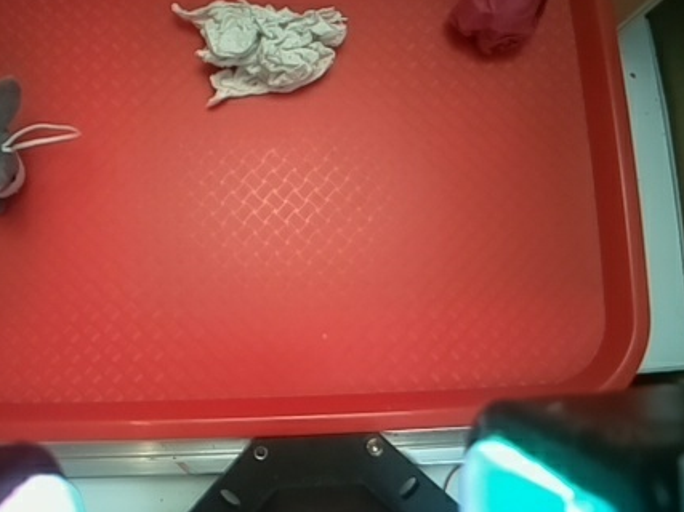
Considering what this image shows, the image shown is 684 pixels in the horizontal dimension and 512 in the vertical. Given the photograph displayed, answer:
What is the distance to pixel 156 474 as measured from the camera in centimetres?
28.5

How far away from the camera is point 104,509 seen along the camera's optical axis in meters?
0.278

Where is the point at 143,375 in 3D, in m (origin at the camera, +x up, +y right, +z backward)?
(-0.066, -0.110, -0.280)

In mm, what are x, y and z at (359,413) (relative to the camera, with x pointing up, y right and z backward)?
(-84, 10, -279)

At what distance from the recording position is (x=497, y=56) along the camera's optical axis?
336 mm

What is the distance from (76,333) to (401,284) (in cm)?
18.6

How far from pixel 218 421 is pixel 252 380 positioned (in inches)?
1.19

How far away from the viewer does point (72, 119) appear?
0.970 ft

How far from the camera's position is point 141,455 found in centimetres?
28.5

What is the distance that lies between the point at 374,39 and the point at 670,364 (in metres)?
0.270

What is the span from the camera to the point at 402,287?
30.7 centimetres

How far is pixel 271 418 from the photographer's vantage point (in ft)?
0.897

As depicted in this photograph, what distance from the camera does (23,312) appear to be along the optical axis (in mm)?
276

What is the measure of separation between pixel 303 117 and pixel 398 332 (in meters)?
0.136

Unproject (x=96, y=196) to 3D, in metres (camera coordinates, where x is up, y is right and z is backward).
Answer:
(0.035, -0.140, -0.291)

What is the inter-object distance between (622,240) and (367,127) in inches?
6.35

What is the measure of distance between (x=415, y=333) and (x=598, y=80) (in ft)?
0.622

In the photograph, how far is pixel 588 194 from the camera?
0.332m
